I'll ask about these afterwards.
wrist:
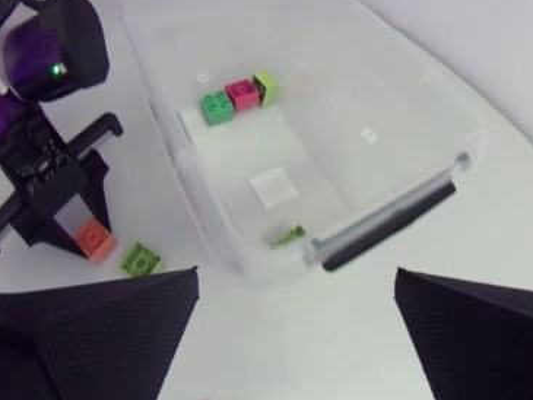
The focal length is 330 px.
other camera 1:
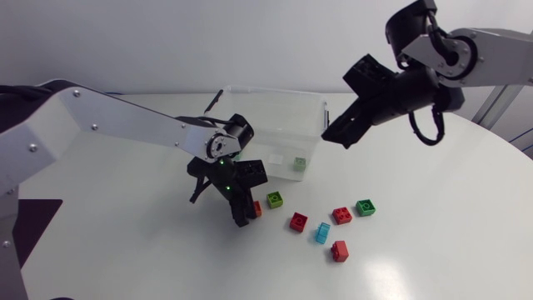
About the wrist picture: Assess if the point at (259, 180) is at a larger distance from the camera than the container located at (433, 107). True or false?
True.
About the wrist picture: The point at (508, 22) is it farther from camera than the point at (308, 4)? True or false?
True.
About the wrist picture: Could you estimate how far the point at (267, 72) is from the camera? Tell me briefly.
The point at (267, 72) sits 15.2 inches from the camera.
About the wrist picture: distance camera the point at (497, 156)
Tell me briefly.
The depth of the point at (497, 156) is 16.1 inches.
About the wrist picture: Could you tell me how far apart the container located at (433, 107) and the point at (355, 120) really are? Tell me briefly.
distance from the container located at (433, 107) to the point at (355, 120) is roughly 3.4 inches
